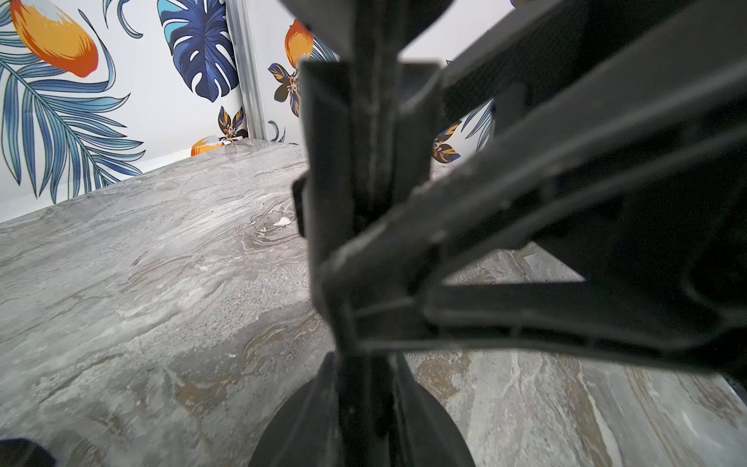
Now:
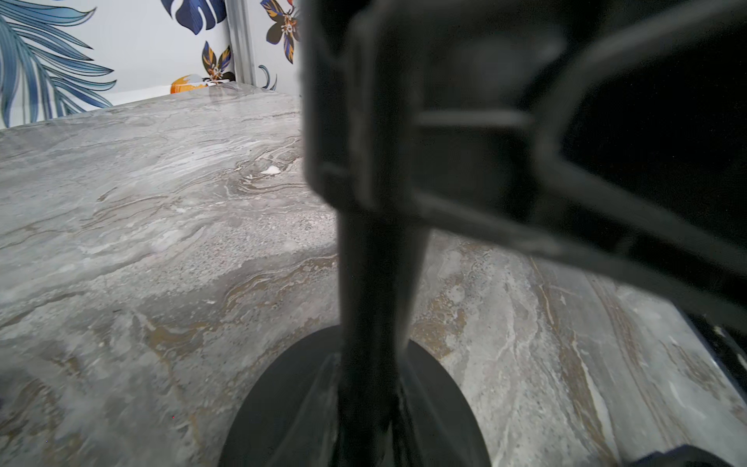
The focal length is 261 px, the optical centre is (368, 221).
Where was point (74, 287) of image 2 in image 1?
[114, 350]
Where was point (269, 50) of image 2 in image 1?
[277, 107]
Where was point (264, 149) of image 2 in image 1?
[276, 201]
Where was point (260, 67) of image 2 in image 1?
[270, 122]
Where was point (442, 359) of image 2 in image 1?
[449, 399]
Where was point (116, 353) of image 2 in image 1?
[151, 411]
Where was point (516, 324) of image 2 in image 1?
[521, 359]
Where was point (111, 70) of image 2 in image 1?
[141, 142]
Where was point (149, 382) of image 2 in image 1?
[180, 437]
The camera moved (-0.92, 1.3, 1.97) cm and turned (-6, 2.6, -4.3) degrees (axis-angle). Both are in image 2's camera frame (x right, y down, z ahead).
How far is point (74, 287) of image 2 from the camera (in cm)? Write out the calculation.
Same point in image 1: (114, 350)
Lens distortion: small
With the camera's turn undone = (114, 350) rotated by (6, -2.6, 4.3) degrees = (93, 303)
Parallax in x = 93 - 74 = 19 px
Pixels from centre = 93 - 368 = -275 px
Depth = (focal length * move right - pixels from centre * move ahead) / parallax = (261 * (-0.92) - (-275) * 1.97) / 19 = (-240.12 - (-541.75)) / 19 = 301.63 / 19 = 15.9 cm
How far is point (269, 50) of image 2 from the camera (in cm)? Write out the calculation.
Same point in image 1: (277, 107)
Lens distortion: small, but non-square pixels can throw off triangulation
Estimated depth ≈ 59.0 cm
